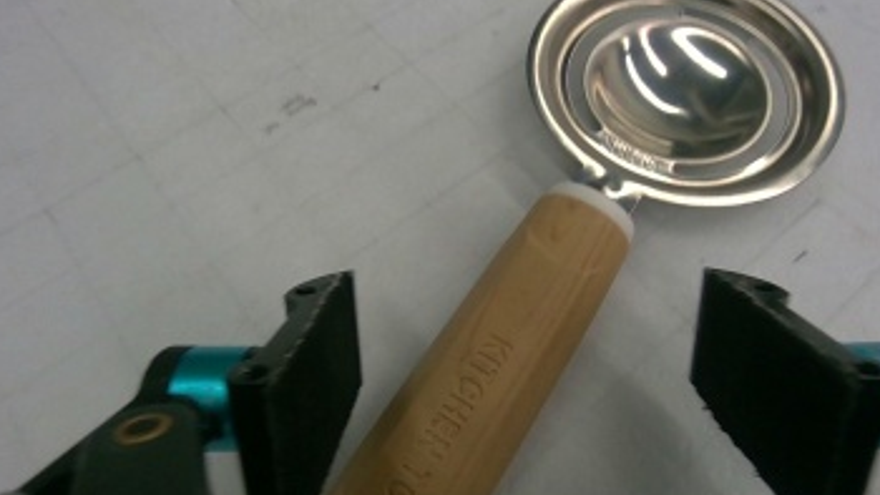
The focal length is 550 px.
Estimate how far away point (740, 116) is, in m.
0.131
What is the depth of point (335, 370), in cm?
8.2
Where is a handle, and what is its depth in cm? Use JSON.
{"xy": [491, 400], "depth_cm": 9.1}
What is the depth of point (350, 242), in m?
0.125
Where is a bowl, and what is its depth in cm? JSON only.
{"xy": [685, 91], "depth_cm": 13.3}
